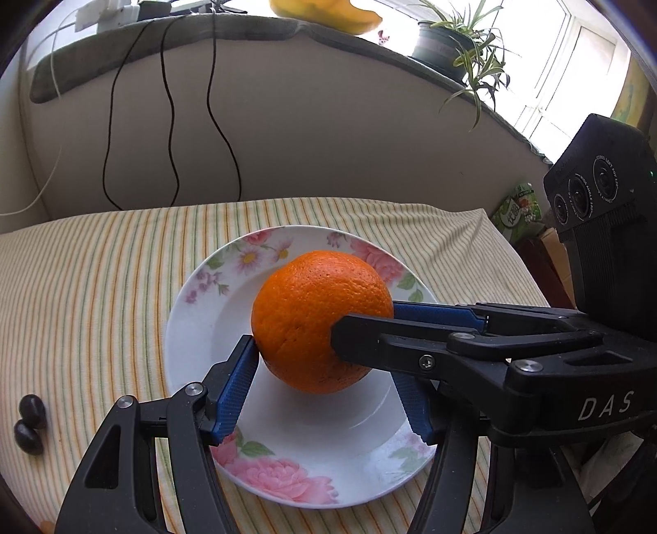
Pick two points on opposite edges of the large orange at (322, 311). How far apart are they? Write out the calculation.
Real size ≈ 6.6 cm
Edges: (290, 385), (347, 254)
Size in the image = √((347 − 290)² + (385 − 254)²) = 143 px
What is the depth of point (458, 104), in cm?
35.3
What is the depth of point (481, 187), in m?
0.568
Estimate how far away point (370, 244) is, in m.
0.192
